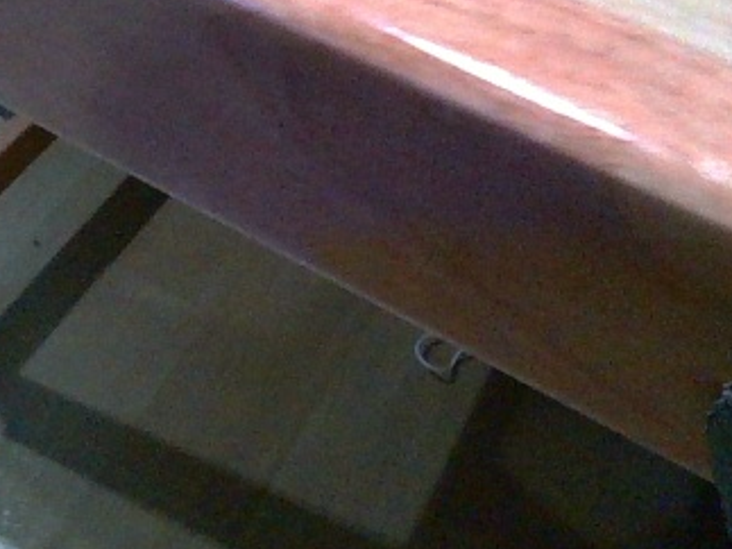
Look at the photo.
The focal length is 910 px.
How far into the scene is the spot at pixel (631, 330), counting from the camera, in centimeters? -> Somewhere near 10.6cm.
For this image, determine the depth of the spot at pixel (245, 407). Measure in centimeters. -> That's 80.6cm.
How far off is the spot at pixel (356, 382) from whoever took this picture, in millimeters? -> Approximately 834mm.
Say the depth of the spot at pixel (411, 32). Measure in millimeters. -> Estimated at 93mm.
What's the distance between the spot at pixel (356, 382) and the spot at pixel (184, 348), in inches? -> roughly 6.3in
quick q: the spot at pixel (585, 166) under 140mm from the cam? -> Yes.
